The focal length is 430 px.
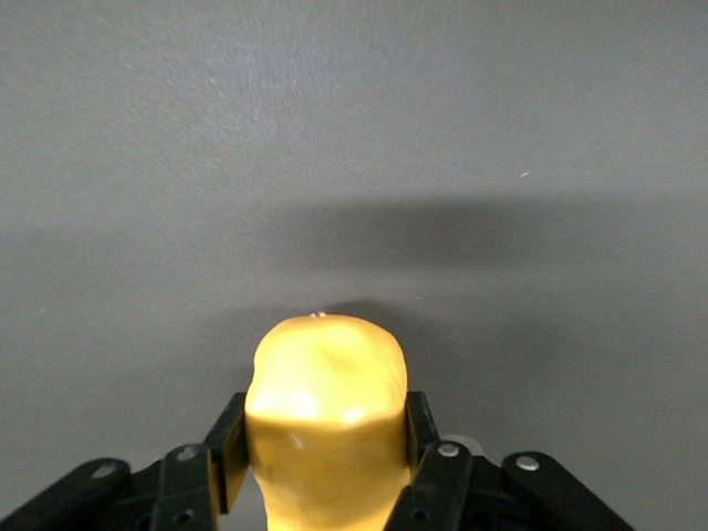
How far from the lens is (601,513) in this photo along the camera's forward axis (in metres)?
0.089

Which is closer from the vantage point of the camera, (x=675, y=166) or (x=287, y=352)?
(x=287, y=352)

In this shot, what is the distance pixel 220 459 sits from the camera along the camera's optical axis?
122 mm

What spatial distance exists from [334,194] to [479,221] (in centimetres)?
6.2

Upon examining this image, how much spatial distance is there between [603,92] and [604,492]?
189mm

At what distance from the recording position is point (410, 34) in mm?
163

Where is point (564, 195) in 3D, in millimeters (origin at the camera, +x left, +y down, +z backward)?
(-86, -31, -177)

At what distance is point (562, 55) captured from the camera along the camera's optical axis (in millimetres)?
165

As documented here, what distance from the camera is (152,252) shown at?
18.4 centimetres

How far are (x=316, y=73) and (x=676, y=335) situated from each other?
0.194m

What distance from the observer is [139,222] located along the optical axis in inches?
7.10

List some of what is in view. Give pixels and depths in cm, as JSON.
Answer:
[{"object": "potato", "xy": [323, 415], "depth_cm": 13.4}]

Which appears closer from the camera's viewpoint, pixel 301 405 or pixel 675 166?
pixel 301 405

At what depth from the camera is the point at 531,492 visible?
97 mm

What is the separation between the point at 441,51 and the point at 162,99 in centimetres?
11.1

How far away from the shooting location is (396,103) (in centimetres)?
16.9

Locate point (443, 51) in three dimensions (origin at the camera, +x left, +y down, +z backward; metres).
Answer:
(-0.033, -0.085, -0.165)
